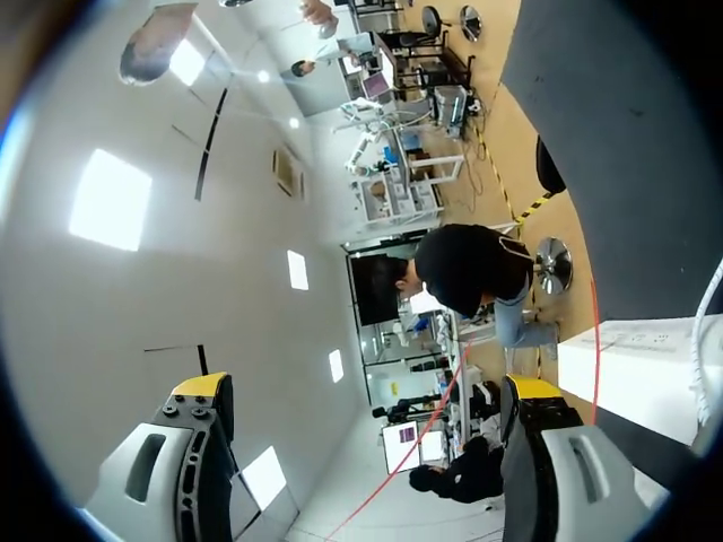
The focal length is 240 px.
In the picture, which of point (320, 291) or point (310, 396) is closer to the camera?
point (310, 396)

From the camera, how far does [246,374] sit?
6.518 feet

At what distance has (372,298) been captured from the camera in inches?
82.29

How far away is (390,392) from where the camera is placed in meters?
5.405

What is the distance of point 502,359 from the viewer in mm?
2433

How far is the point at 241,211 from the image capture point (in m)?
2.377

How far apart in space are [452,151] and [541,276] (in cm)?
216.9

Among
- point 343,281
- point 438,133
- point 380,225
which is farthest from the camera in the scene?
point 343,281

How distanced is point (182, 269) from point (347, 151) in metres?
4.383

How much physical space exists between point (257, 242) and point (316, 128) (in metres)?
3.912

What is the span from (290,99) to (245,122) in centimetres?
246.6

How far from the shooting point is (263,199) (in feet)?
9.513

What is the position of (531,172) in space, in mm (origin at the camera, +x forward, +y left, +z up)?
(1244, -1133, 719)

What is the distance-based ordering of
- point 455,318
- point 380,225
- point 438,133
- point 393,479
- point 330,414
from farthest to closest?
point 380,225 → point 330,414 → point 438,133 → point 393,479 → point 455,318

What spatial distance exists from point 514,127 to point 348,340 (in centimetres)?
534.8

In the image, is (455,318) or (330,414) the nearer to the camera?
(455,318)

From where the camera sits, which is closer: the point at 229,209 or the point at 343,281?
the point at 229,209

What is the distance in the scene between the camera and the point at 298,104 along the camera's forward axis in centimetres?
453.1

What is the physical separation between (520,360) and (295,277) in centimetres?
320.1

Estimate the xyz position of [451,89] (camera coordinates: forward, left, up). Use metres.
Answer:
(1.604, -0.775, 1.729)

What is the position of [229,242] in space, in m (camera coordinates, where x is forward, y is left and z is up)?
(2.129, 1.408, 0.346)

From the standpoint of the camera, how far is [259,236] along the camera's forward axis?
2.714m

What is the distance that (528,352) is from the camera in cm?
172.4
